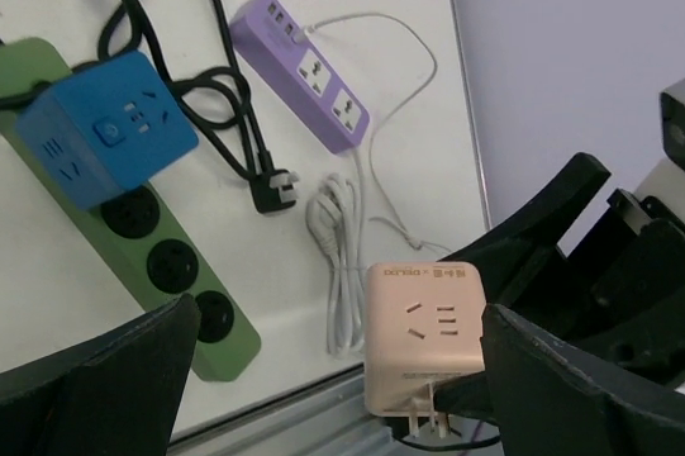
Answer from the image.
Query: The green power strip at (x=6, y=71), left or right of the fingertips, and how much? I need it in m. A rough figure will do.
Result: 0.19 left
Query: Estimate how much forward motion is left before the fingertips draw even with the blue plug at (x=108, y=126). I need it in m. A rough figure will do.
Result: 0.12
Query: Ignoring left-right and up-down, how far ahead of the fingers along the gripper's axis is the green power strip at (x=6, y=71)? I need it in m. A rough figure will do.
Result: 0.16
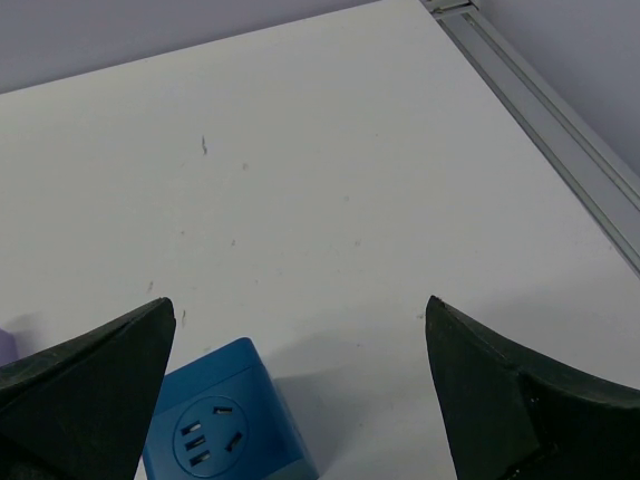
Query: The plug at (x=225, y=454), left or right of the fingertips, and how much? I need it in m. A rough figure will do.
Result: 0.03 left
